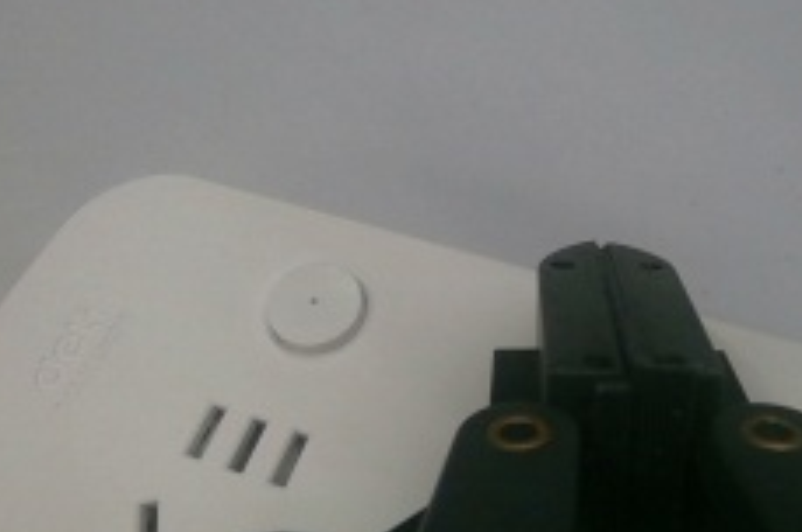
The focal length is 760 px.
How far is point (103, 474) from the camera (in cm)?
10.1
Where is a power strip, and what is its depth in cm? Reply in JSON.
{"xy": [124, 404], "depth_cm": 10.6}
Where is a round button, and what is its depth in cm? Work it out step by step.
Pixel: (313, 306)
Opposite edges: (264, 309), (365, 309)
Size in pixels = 365 − 264 = 101 px
Real size ≈ 1.5 cm
Depth = focal length × real size ÷ size in pixels = 760 × 1.5 ÷ 101 = 11.3 cm
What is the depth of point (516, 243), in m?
0.16
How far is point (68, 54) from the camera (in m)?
0.18
